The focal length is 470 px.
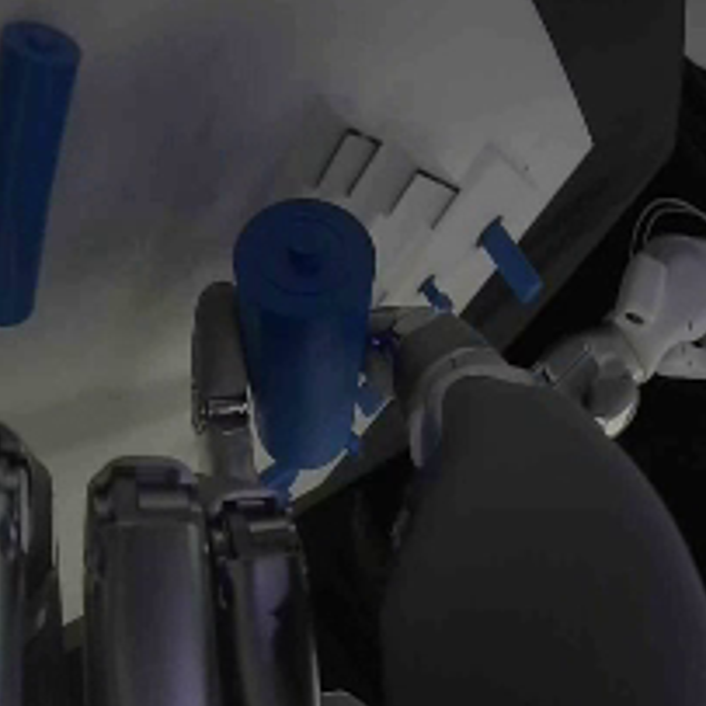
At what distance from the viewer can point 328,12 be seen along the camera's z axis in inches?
4.46

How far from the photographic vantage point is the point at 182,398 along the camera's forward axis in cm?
18.5

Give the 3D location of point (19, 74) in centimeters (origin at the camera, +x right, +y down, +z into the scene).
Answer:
(-5.4, -3.9, 6.2)

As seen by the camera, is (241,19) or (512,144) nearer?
(241,19)

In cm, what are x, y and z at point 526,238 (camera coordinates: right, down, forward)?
(14.4, -7.8, 37.6)

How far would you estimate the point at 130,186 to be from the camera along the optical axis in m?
0.107

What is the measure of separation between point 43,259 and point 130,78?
0.138ft

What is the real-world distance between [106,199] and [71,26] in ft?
0.124

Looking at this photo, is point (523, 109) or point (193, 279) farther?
point (523, 109)

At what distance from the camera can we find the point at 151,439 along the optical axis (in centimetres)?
18.5

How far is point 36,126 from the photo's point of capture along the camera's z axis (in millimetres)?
67

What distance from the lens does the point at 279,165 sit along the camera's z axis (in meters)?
0.138

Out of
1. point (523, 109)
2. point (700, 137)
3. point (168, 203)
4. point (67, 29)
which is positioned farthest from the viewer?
point (700, 137)

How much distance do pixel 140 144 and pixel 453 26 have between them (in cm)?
10.8

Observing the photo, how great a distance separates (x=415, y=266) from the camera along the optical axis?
0.811 ft

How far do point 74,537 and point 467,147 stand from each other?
237 millimetres

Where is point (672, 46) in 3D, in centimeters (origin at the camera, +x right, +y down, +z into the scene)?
(25.6, -20.2, 30.4)

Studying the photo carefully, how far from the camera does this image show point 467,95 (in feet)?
0.588

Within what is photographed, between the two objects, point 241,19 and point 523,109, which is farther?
point 523,109

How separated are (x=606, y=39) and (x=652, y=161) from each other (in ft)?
1.335

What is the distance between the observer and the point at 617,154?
1.314ft

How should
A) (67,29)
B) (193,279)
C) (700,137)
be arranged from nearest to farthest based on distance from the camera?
(67,29) → (193,279) → (700,137)

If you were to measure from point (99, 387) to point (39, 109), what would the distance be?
0.096 metres
